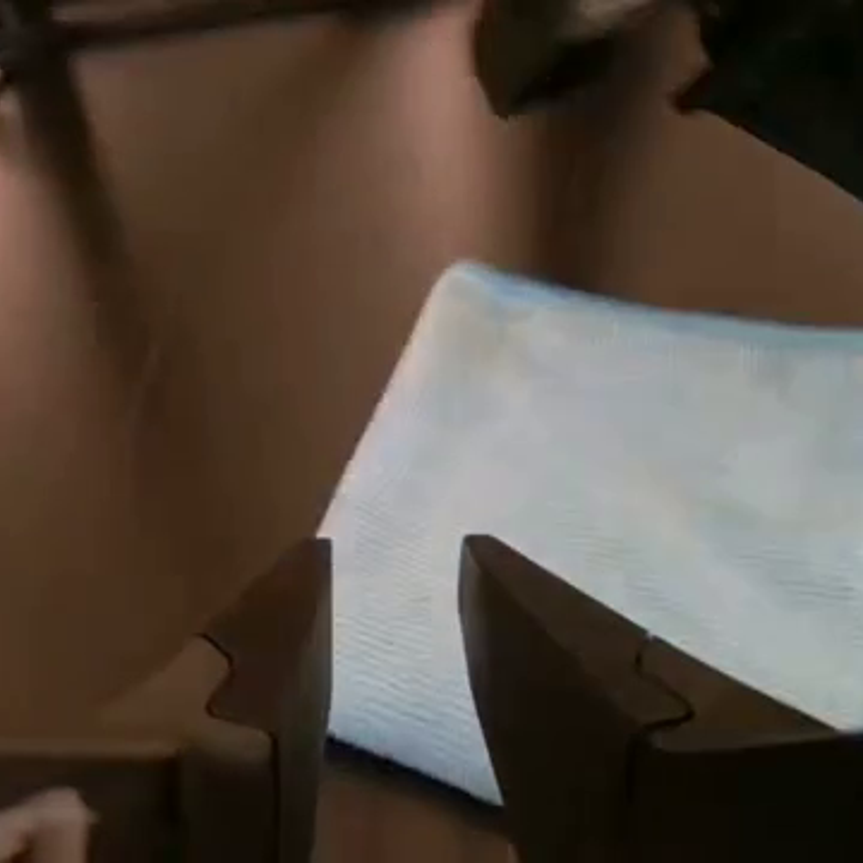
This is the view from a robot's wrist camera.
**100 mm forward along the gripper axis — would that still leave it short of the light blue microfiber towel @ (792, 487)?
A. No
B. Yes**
A

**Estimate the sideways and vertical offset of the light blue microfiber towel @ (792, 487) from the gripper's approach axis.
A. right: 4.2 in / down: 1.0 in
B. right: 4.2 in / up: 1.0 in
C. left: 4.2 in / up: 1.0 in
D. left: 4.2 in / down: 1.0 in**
A

